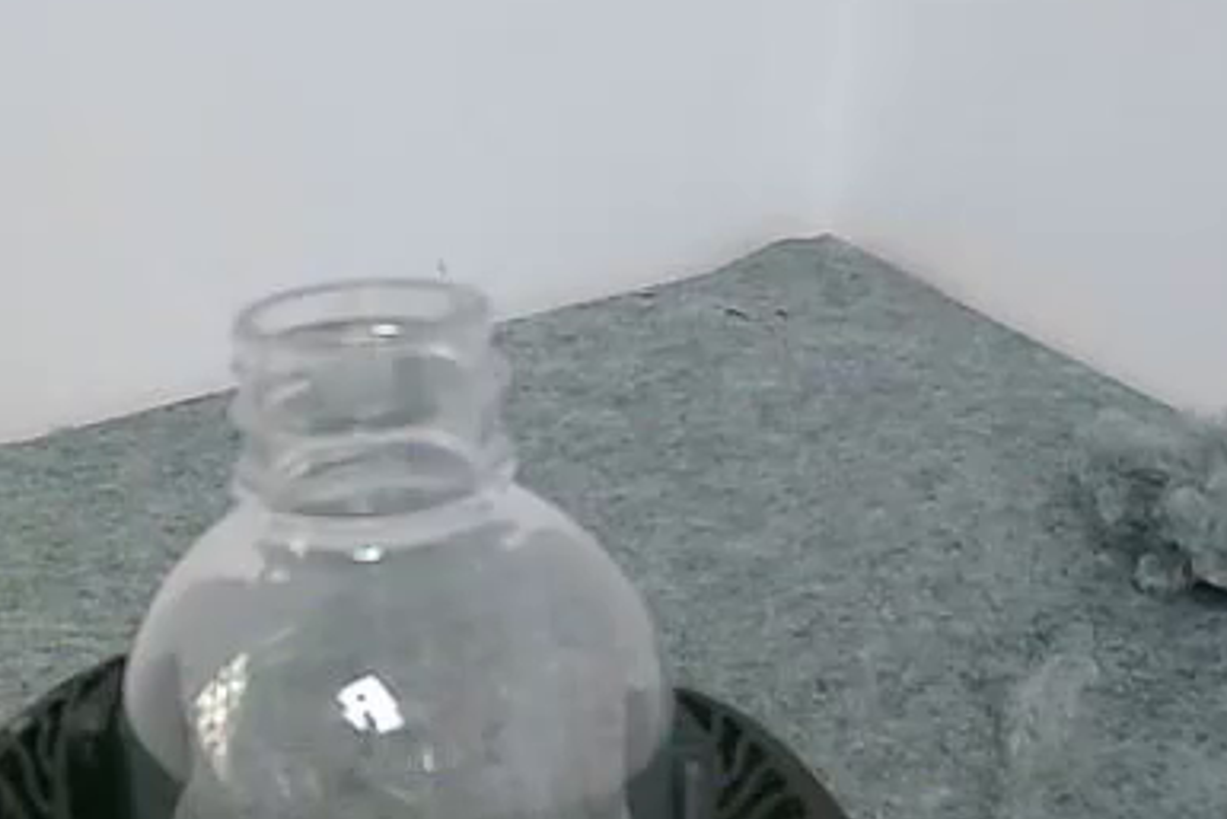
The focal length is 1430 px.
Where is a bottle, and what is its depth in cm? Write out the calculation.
Position in the image: (399, 715)
Endpoints: (129, 728), (667, 728)
Span in the image = 667 − 129 = 538 px
True span ≈ 4.4 cm
Depth = focal length × true span / span in the image = 1430 × 4.4 / 538 = 11.7 cm
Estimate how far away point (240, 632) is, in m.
0.12
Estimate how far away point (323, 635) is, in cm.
11.3
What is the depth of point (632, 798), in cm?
11.5
